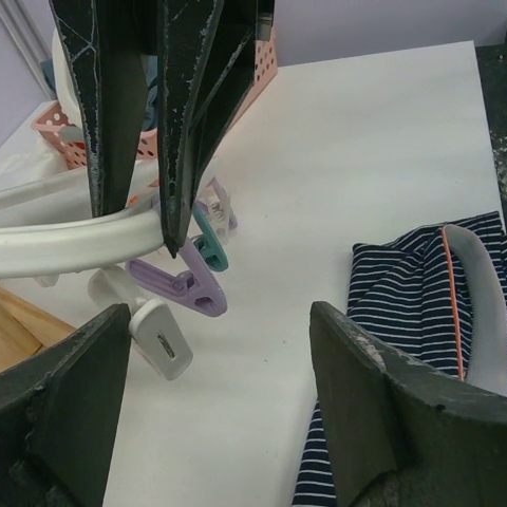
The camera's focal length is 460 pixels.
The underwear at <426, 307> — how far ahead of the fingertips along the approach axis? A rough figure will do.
Approx. 9 cm.
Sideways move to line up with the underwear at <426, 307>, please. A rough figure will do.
14 cm right.
